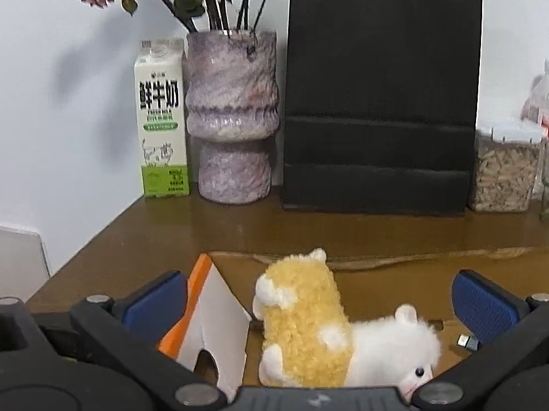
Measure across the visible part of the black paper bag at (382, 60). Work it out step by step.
Real span ≈ 25.1 cm
Opposite edges: (287, 55), (479, 66)
Span in the image = √((479 − 287)² + (66 − 55)²) = 192 px
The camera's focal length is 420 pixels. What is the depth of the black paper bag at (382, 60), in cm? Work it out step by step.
Depth = focal length × real span ÷ span in the image = 420 × 25.1 ÷ 192 = 54.9 cm
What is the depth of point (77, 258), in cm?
41.2
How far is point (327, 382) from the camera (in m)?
0.225
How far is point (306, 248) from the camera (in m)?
0.474
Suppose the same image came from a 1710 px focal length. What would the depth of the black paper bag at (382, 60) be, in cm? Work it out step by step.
Depth = focal length × real span ÷ span in the image = 1710 × 25.1 ÷ 192 = 223.5 cm
